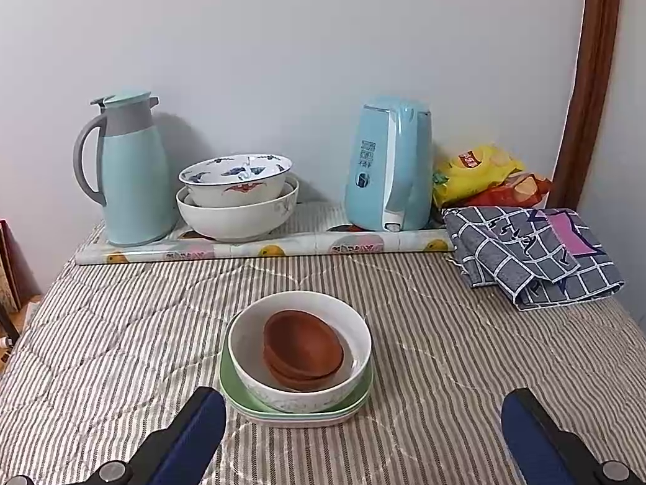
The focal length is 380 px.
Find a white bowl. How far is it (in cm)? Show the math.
Location: (347, 323)
Endpoints: (229, 351), (370, 351)
Size in the image = 370 - 229 = 141 px
Real size ≈ 12.4 cm
Depth = focal length * real size / size in the image = 380 * 12.4 / 141 = 33.4 cm
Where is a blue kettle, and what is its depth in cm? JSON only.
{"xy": [388, 185], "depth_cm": 53.9}
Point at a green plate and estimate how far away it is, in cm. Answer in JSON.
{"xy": [233, 387], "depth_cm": 31.6}
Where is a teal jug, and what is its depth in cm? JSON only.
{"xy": [133, 171], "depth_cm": 48.6}
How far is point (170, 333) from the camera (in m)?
0.413
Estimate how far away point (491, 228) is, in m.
0.558
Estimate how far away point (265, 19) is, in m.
0.507
